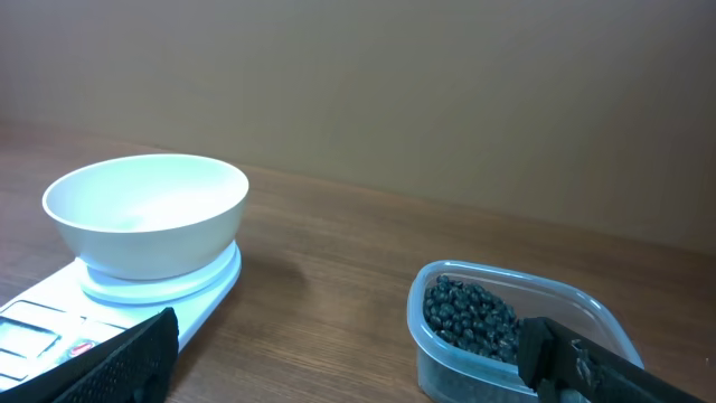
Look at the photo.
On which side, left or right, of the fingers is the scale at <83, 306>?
Left
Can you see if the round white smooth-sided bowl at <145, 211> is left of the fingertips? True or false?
True
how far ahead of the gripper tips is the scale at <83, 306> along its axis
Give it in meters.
0.161 meters
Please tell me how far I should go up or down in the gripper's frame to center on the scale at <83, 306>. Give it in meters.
Down: 0.132 meters
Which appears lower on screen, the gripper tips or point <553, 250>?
The gripper tips
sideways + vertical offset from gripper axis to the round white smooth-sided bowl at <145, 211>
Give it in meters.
Left: 0.230 meters / down: 0.103 meters
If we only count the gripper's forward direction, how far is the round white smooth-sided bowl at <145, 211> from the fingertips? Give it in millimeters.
282 millimeters
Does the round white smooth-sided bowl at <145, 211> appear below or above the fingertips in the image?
Above
